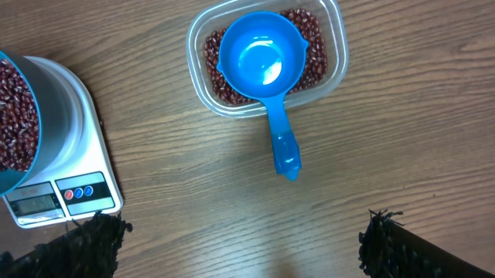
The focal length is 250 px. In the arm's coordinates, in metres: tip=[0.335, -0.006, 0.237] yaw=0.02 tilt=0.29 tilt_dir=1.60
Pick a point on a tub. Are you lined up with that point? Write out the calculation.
Tub: at (332, 46)
Where the gripper would land: (246, 138)
Offset right in the picture ≈ 0.089 m
Offset up in the picture ≈ 0.107 m
Picture right, in the arm's axes = (cos(yaw), sin(yaw)) = (cos(0.02), sin(0.02)) = (1.000, 0.020)
Picture up, in the arm's axes = (-sin(yaw), cos(yaw)) = (-0.020, 1.000)
Move = offset right · picture right + offset up · picture up = 0.089 · (1.000, 0.020) + 0.107 · (-0.020, 1.000) = (0.087, 0.109) m
New position = tip + move = (0.335, -0.006) + (0.087, 0.109) = (0.422, 0.103) m
Distance to move = √(0.087² + 0.109²) = 0.139 m
Lined up (within 0.02 m)? 0.139 ≥ 0.02, so no
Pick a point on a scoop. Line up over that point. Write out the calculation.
Scoop: at (263, 62)
Where the gripper would land: (246, 138)
Offset right in the picture ≈ 0.019 m
Offset up in the picture ≈ 0.096 m
Picture right, in the arm's axes = (cos(yaw), sin(yaw)) = (cos(0.02), sin(0.02)) = (1.000, 0.020)
Picture up, in the arm's axes = (-sin(yaw), cos(yaw)) = (-0.020, 1.000)
Move = offset right · picture right + offset up · picture up = 0.019 · (1.000, 0.020) + 0.096 · (-0.020, 1.000) = (0.017, 0.096) m
New position = tip + move = (0.335, -0.006) + (0.017, 0.096) = (0.352, 0.090) m
Distance to move = √(0.017² + 0.096²) = 0.097 m
Lined up to begin with (within 0.02 m)? 0.097 ≥ 0.02, so no
